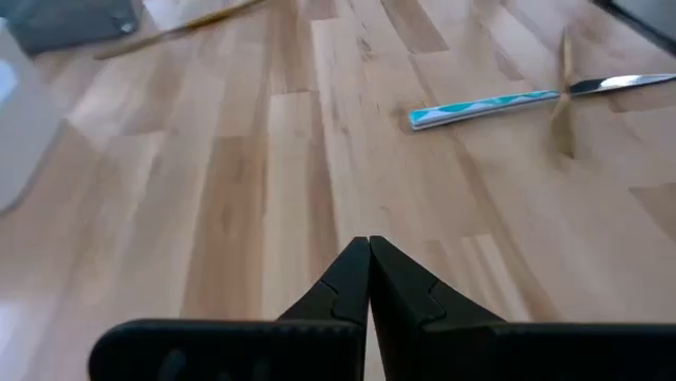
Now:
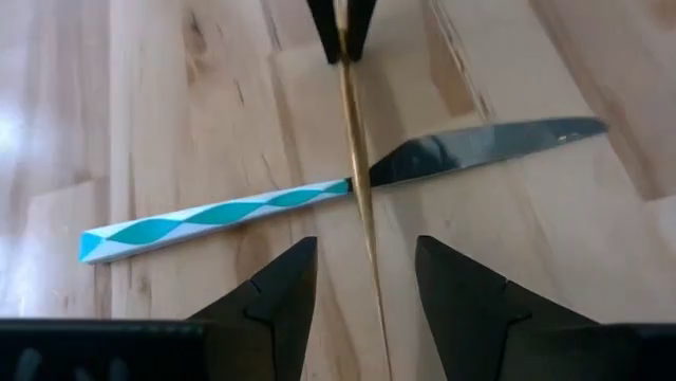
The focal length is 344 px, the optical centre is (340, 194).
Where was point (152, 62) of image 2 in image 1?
[342, 54]
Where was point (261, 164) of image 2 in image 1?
[409, 91]
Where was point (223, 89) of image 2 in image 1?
[384, 65]
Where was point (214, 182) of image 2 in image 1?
[384, 96]
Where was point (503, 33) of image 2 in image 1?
[532, 57]
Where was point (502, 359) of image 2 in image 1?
on the gripper
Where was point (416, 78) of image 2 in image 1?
[490, 68]
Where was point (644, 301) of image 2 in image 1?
[617, 144]
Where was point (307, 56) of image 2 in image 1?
[430, 57]
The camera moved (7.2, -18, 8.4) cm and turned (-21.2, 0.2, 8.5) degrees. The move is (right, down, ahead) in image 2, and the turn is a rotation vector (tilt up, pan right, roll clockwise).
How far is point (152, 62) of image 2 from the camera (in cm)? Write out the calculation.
In image 1: (342, 54)
Lens distortion: small
With the camera's turn undone = (342, 54) rotated by (21.2, -0.2, -8.5) degrees = (304, -128)
Disparity in y = -128 - 62 = -190 px
Pixels from centre = -128 - 194 = -322 px
Depth = (focal length * move down - pixels from centre * move ahead) / disparity = (344 * (-18) - (-322) * 8.4) / (-190) = (-6192 - (-2704.8)) / (-190) = -3487.2 / (-190) = 18.4 cm
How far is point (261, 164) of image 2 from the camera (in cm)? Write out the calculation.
In image 1: (409, 91)
Lens distortion: small
With the camera's turn undone = (409, 91) rotated by (21.2, -0.2, -8.5) degrees = (392, -85)
Disparity in y = -85 - 164 = -249 px
Pixels from centre = -85 - 194 = -279 px
Depth = (focal length * move down - pixels from centre * move ahead) / disparity = (344 * (-18) - (-279) * 8.4) / (-249) = (-6192 - (-2343.6)) / (-249) = -3848.4 / (-249) = 15.5 cm
